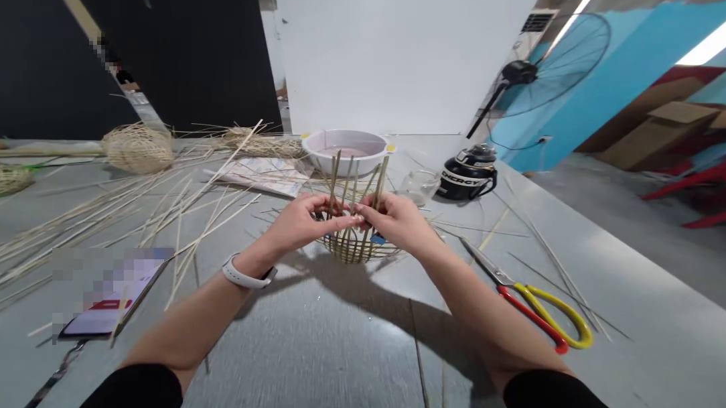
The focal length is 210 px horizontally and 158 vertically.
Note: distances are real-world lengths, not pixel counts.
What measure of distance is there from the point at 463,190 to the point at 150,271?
0.721m

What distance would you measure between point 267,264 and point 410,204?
19.6 cm

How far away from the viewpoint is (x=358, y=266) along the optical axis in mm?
414

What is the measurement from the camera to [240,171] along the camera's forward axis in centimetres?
62.7

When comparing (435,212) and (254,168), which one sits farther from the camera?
(254,168)

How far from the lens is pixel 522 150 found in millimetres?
2401

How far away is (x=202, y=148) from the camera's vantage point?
68.6 centimetres

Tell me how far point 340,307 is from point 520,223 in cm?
50.5

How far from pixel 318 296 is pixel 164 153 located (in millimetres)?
679

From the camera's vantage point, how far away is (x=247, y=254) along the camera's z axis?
23.2 cm

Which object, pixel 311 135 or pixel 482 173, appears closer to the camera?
pixel 482 173

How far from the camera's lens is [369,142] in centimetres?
75.7

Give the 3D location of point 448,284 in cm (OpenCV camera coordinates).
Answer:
(9.5, 12.0, 27.0)

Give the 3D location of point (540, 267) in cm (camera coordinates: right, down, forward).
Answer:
(34.3, 16.3, 49.2)

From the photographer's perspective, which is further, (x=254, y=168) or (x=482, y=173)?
(x=254, y=168)

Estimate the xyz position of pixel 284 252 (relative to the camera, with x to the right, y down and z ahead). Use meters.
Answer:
(-0.094, 0.074, 0.241)

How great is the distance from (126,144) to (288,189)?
0.455 metres

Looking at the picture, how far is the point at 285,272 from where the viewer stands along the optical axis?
1.262 ft

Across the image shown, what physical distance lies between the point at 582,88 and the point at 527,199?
198.1 centimetres

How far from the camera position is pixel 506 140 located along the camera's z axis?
2157 mm

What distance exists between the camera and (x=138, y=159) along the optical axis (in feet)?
1.628
